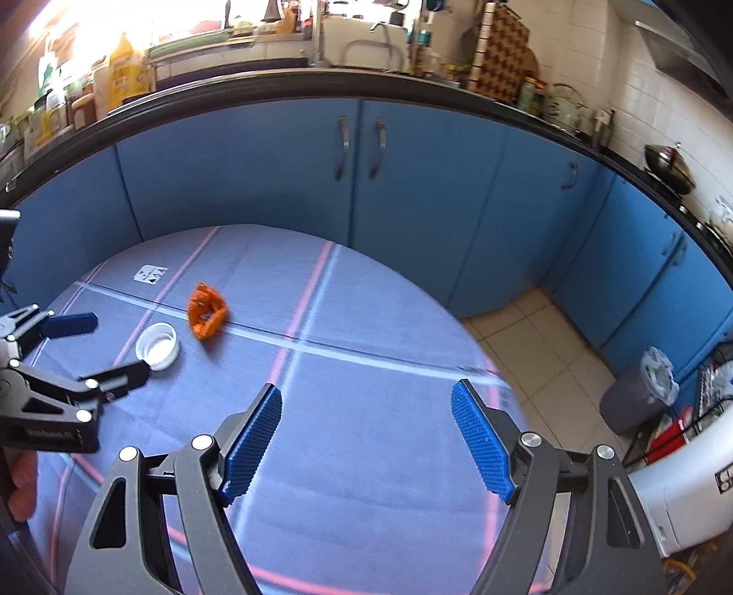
When the lid at pixel (157, 346) and the point at (375, 238) are compared by camera distance, the farther is the point at (375, 238).
The point at (342, 291) is at a depth of 9.8 in.
The segment joining the point at (244, 190) and the lid at pixel (157, 346) has a length of 11.1 in.
